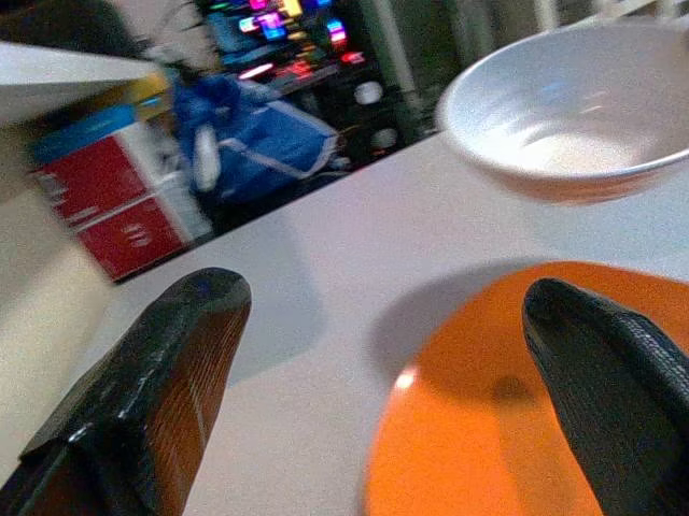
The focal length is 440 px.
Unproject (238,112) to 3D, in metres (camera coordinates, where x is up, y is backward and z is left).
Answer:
(0.273, -0.830, 0.210)

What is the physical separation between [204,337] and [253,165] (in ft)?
2.550

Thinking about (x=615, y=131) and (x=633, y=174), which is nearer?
(x=633, y=174)

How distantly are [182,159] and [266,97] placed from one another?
0.213m

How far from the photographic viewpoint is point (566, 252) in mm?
327

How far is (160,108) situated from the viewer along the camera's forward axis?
86.0 centimetres

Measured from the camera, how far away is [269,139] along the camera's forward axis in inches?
32.63

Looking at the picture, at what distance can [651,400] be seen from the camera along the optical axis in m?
0.061

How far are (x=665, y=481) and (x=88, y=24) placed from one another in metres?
1.100

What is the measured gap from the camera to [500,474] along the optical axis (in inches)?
8.12

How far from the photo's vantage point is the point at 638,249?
30.0 centimetres

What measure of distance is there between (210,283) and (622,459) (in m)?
0.076

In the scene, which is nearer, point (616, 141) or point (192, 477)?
point (192, 477)

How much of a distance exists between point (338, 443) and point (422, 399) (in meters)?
0.059

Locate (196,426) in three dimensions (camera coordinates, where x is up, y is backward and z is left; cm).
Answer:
(-2.8, -7.2, 2.5)

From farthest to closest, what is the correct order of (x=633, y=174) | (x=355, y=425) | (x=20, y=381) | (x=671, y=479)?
(x=20, y=381) → (x=355, y=425) → (x=633, y=174) → (x=671, y=479)

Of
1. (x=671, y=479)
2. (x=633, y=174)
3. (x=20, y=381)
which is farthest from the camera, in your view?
(x=20, y=381)

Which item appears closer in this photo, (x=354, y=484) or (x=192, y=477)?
(x=192, y=477)

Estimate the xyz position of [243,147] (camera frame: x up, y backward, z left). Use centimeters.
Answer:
(20.0, -80.6, 19.4)

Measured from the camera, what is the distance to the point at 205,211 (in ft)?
2.679

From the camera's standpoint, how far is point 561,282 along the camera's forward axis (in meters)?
0.089

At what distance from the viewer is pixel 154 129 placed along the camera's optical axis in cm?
88.8

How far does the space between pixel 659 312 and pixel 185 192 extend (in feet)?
2.370
